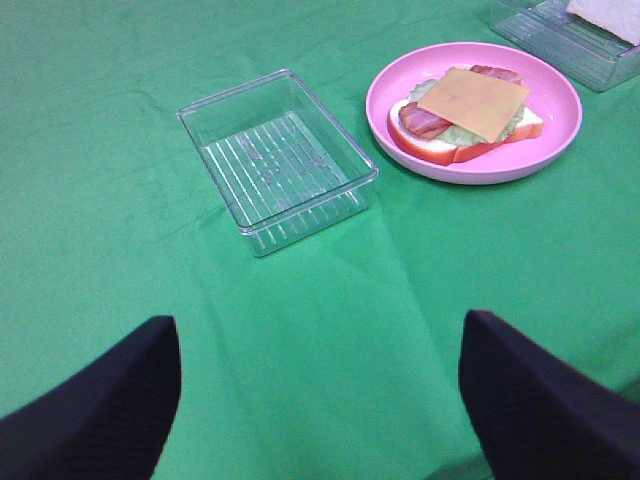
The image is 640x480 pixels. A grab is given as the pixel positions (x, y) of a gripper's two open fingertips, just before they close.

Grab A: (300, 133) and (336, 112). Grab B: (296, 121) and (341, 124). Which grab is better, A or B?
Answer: A

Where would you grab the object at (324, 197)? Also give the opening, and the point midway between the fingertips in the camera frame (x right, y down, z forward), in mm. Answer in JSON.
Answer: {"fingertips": [[307, 146], [349, 125]], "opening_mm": 52, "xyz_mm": [11, -85, 510]}

